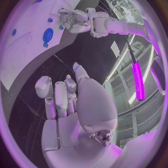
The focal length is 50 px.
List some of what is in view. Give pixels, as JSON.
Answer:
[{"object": "gear", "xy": [48, 35]}]

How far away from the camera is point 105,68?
108.4 centimetres

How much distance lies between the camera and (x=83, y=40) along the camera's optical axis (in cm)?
81.2

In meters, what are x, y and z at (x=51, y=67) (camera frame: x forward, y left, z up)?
(0.732, 0.564, 0.246)

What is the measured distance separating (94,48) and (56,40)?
878mm

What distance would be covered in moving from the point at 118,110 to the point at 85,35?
3101 mm

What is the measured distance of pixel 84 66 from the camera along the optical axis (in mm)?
1019

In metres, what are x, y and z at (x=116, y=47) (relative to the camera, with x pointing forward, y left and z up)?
(0.900, -0.897, 0.765)

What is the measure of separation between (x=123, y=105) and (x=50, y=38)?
126.97 inches

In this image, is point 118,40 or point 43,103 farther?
point 118,40

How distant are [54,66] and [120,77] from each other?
285.1cm

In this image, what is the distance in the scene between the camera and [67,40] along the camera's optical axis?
409 millimetres

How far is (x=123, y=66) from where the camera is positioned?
2.682 m

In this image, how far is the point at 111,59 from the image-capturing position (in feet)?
3.290

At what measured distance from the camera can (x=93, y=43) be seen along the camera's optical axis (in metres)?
0.851

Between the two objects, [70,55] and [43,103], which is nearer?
[43,103]

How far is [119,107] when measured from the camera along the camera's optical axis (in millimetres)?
2062

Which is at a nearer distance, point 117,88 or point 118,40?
point 118,40
